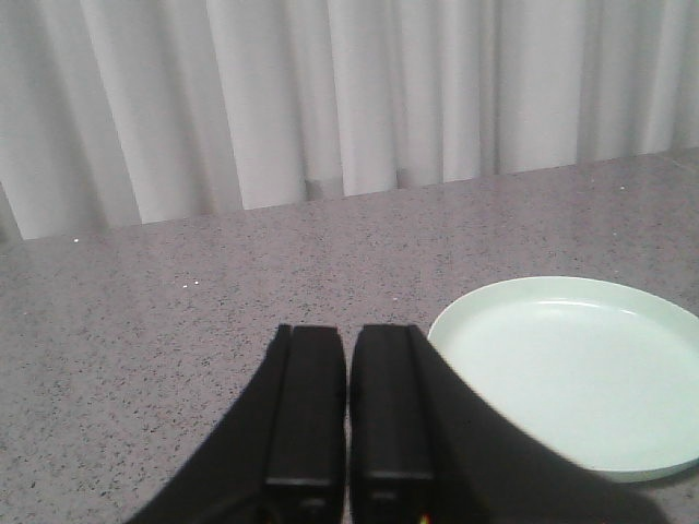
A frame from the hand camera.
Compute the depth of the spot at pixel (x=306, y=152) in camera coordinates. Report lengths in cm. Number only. 70.5
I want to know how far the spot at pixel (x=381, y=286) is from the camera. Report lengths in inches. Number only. 19.0
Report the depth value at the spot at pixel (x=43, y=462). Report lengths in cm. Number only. 34.0
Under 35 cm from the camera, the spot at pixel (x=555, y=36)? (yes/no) No
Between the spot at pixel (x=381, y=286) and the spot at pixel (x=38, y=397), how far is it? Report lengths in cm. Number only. 28.1
